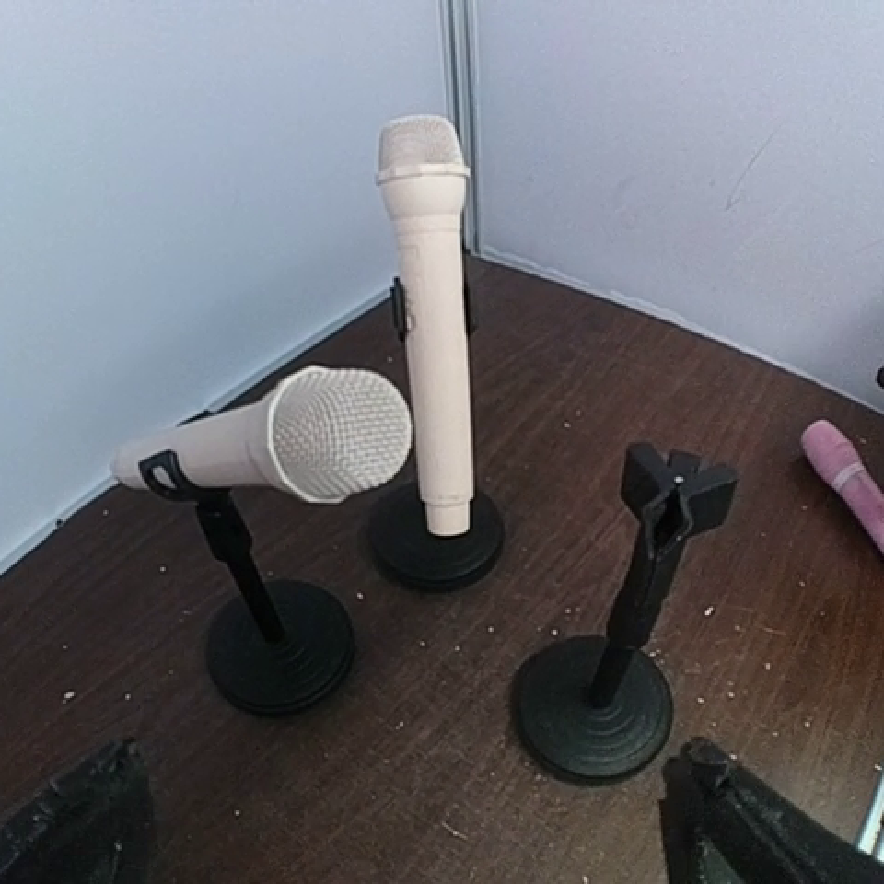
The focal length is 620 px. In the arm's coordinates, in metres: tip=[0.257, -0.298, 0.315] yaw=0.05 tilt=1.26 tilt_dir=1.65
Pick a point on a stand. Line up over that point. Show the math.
Stand: pixel (593, 700)
Spot straight below the gripper: below the picture
Offset right in the picture ≈ 0.097 m
Offset up in the picture ≈ 0.135 m
Picture right, in the arm's axes = (cos(yaw), sin(yaw)) = (cos(0.05), sin(0.05)) = (0.999, 0.050)
Picture up, in the arm's axes = (-sin(yaw), cos(yaw)) = (-0.050, 0.999)
Move = offset right × picture right + offset up × picture up = 0.097 × (0.999, 0.050) + 0.135 × (-0.050, 0.999) = (0.090, 0.140) m
Target = tip + move = (0.257, -0.298) + (0.090, 0.140) = (0.347, -0.158) m
Length of the move = √(0.090² + 0.140²) = 0.166 m
Lined up before moving (within 0.02 m)? 0.166 ≥ 0.02, so no
